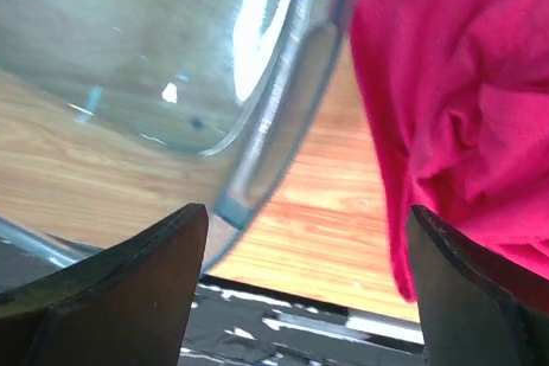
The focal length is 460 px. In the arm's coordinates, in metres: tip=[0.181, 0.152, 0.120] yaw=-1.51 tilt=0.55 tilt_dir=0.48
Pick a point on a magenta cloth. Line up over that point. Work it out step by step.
Magenta cloth: pixel (542, 113)
Where the gripper would land: (362, 121)
Gap right in the image: about 0.073 m
Gap up in the image: about 0.030 m
Image right, in the arm's axes = (cos(yaw), sin(yaw)) = (cos(-1.51), sin(-1.51)) = (0.061, -0.998)
Image up, in the arm's axes = (-sin(yaw), cos(yaw)) = (0.998, 0.061)
Move = gap right * image right + gap up * image up = 0.073 * (0.061, -0.998) + 0.030 * (0.998, 0.061) = (0.034, -0.071) m
Target = tip + move = (0.181, 0.152) + (0.034, -0.071) = (0.215, 0.081) m
Distance to move = sqrt(0.034^2 + (-0.071)^2) = 0.079 m
Lined up to begin with (within 0.02 m)? 0.079 >= 0.02, so no
